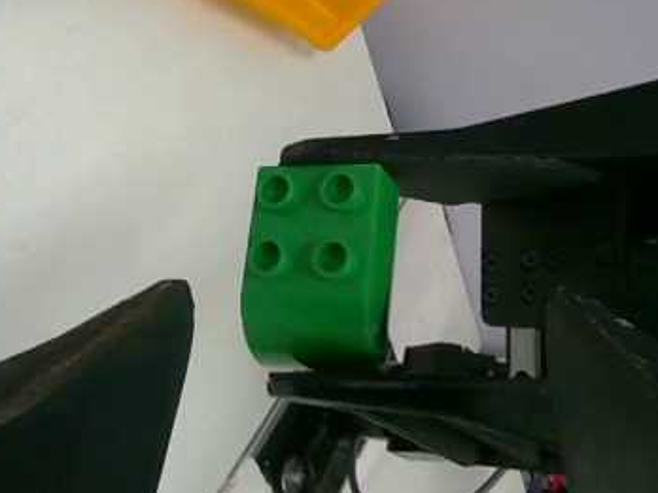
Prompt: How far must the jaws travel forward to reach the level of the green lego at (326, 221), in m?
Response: Around 0.026m to go.

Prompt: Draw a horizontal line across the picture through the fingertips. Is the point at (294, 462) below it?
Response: Yes.

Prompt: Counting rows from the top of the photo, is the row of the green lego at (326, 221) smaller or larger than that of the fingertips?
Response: The row number is smaller for the green lego at (326, 221).

